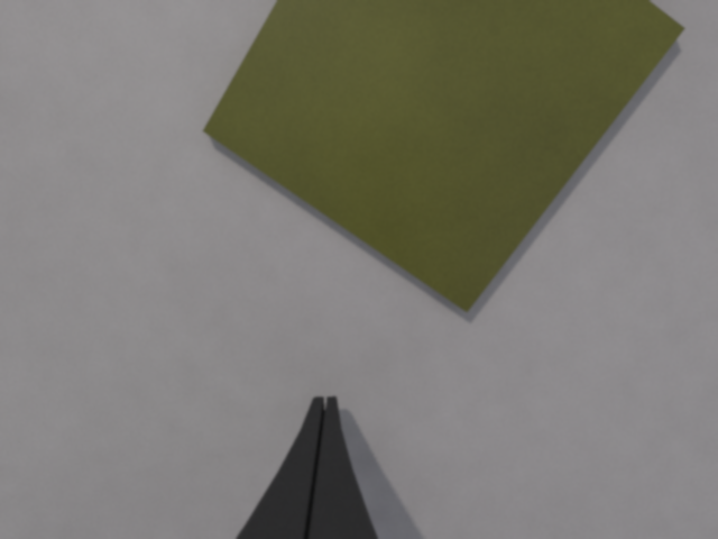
Question: The tile at (x=436, y=117) is how far from the camera?
Answer: 7.9 centimeters

Question: How far is the surface at (x=703, y=84) to the tile at (x=436, y=117)?
Answer: 5.5 centimeters

Question: what is distance of the surface at (x=26, y=109) to the camera
Answer: 8.5 centimeters

